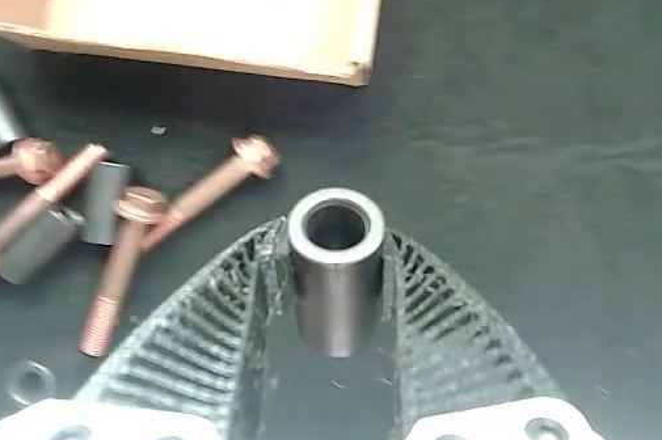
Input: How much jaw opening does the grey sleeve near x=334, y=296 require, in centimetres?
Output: 1.8 cm.
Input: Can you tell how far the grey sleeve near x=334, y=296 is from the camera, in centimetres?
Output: 12.1 cm.
